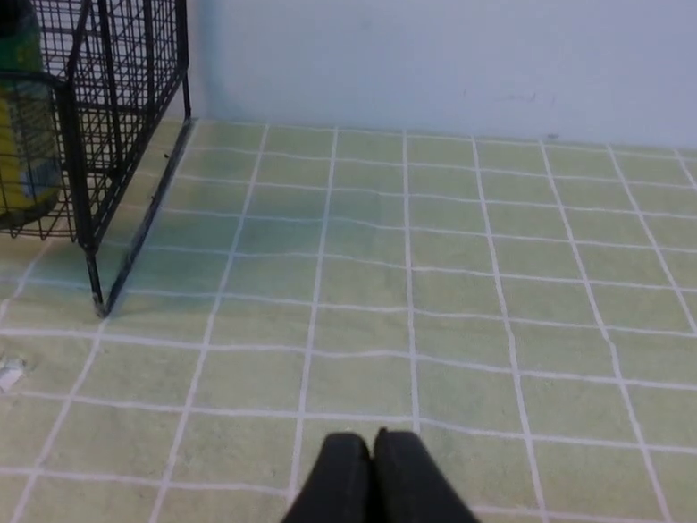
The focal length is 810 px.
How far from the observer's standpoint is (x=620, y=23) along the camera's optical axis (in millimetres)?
556

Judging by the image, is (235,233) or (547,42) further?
(547,42)

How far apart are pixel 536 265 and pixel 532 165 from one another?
0.126 m

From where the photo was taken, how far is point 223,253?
451mm

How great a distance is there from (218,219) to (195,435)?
0.174m

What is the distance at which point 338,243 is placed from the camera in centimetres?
46.6

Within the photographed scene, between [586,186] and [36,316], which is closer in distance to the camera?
[36,316]

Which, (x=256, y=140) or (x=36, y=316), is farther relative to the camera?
(x=256, y=140)

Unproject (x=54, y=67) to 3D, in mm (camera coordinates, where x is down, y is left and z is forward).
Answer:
(-137, 207, 577)

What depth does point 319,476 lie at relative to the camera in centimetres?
9.9

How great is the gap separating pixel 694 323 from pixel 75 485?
0.315m

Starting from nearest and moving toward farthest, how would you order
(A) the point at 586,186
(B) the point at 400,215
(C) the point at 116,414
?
1. (C) the point at 116,414
2. (B) the point at 400,215
3. (A) the point at 586,186

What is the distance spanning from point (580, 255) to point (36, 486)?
318 millimetres

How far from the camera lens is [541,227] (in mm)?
499

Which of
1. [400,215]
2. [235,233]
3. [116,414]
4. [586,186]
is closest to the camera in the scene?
[116,414]

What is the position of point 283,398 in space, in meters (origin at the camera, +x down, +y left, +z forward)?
(0.061, 0.029, 0.358)

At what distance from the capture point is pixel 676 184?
560mm

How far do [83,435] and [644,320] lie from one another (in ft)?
0.933

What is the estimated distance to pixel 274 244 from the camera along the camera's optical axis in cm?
46.2

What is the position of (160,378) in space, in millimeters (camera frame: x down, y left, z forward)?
(53, 85, 363)

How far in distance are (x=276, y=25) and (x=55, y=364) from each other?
29.7cm

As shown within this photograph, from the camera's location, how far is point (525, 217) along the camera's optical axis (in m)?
0.508

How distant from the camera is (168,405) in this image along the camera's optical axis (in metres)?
0.350
